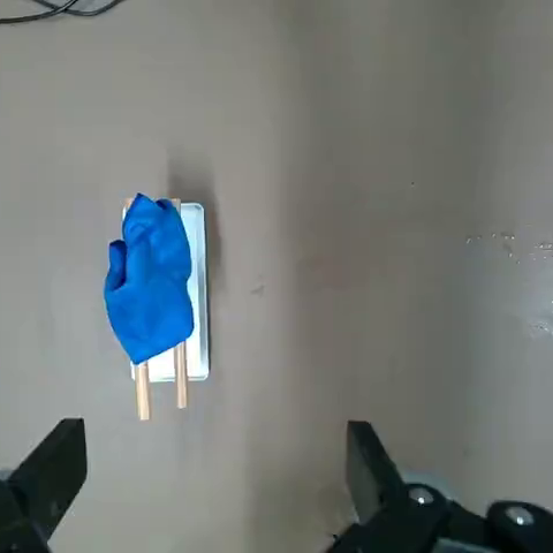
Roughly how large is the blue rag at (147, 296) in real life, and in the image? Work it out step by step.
Physical span ≈ 16.2 cm
Edge pixels: (144, 196), (150, 357)
Apparent span = √((150 - 144)² + (357 - 196)²) = 161 px
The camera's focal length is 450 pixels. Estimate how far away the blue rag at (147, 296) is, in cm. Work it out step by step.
Distance = focal length × physical span / apparent span = 450 × 16.2 / 161 = 45.3 cm
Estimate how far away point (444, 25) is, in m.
0.580
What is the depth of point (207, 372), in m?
0.615
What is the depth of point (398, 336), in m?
0.624
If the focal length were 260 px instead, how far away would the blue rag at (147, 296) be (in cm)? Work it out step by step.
Distance = focal length × physical span / apparent span = 260 × 16.2 / 161 = 26.2 cm
